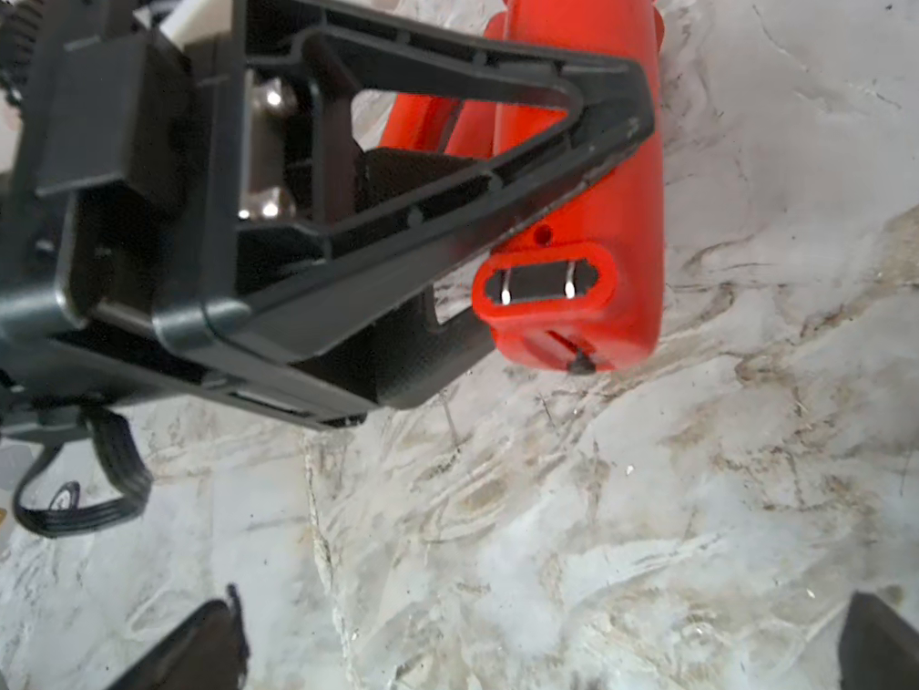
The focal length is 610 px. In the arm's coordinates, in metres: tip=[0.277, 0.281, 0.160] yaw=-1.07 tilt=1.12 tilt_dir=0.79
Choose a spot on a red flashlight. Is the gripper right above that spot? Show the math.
Red flashlight: at (577, 22)
Where the gripper would land: (771, 671)
Offset right in the image ~ 0.020 m (as if seen from straight overhead; perspective puts the point's pixel left of the landing spot)
Offset up in the image ~ 0.102 m
Image right, in the arm's axes = (cos(yaw), sin(yaw)) = (cos(-1.07), sin(-1.07)) = (0.480, -0.877)
Image up, in the arm's axes = (-sin(yaw), cos(yaw)) = (0.877, 0.480)
Move = offset right * image right + offset up * image up = 0.020 * (0.480, -0.877) + 0.102 * (0.877, 0.480) = (0.099, 0.031) m
New position = tip + move = (0.277, 0.281) + (0.099, 0.031) = (0.376, 0.312) m
Length of the move = sqrt(0.099**2 + 0.031**2) = 0.104 m
Lined up (within 0.02 m)? 0.104 >= 0.02, so no
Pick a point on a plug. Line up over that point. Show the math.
Plug: at (546, 286)
Where the gripper would land: (771, 671)
Offset right in the image ~ 0.009 m (as if seen from straight overhead; perspective puts the point's pixel left of the landing spot)
Offset up in the image ~ 0.049 m
Image right, in the arm's axes = (cos(yaw), sin(yaw)) = (cos(-1.07), sin(-1.07)) = (0.480, -0.877)
Image up, in the arm's axes = (-sin(yaw), cos(yaw)) = (0.877, 0.480)
Move = offset right * image right + offset up * image up = 0.009 * (0.480, -0.877) + 0.049 * (0.877, 0.480) = (0.047, 0.016) m
New position = tip + move = (0.277, 0.281) + (0.047, 0.016) = (0.324, 0.297) m
Length of the move = sqrt(0.047**2 + 0.016**2) = 0.050 m
Already lined up (within 0.02 m)? 0.050 >= 0.02, so no
